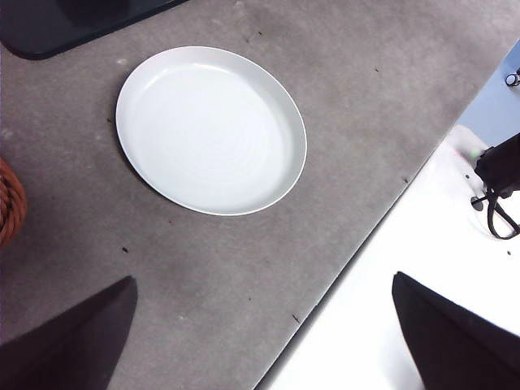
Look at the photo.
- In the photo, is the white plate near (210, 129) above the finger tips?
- yes
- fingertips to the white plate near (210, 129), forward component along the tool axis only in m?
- approximately 0.263 meters
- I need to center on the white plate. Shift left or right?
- left
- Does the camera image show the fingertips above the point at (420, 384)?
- yes
